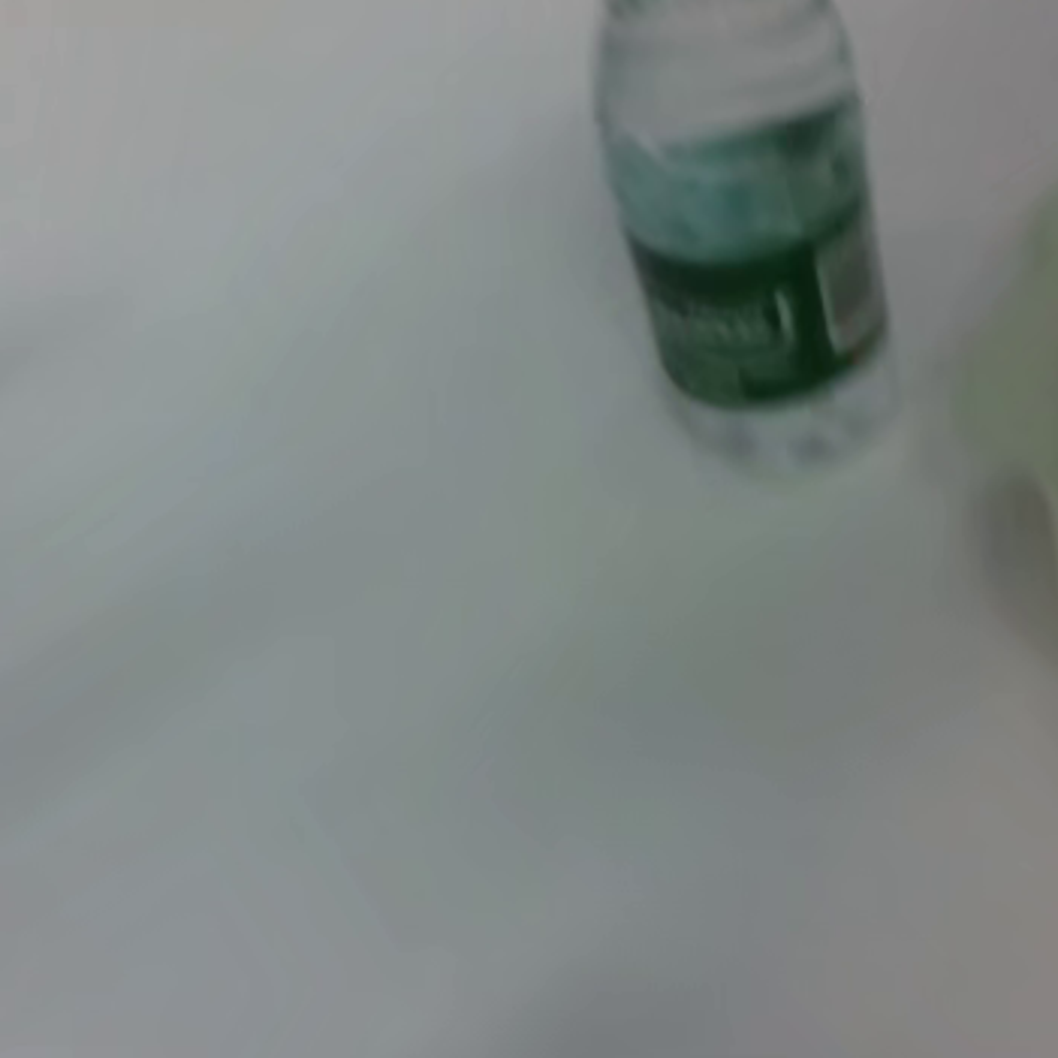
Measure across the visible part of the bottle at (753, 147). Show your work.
Real size ≈ 5.7 cm
Edges: (603, 165), (864, 134)
Apparent size = √((864 - 603)² + (165 - 134)²) = 263 px
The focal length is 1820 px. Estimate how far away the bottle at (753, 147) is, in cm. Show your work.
Distance = focal length · real size / apparent size = 1820 · 5.7 / 263 = 39.4 cm
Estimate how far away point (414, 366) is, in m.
0.53
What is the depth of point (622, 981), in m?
0.40
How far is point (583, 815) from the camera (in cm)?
42.3
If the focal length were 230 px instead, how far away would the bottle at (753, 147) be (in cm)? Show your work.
Distance = focal length · real size / apparent size = 230 · 5.7 / 263 = 5.0 cm
